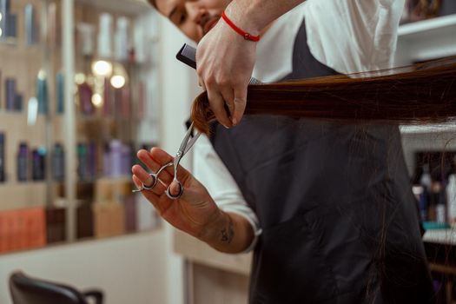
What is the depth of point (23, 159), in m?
2.29
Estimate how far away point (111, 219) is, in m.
2.58
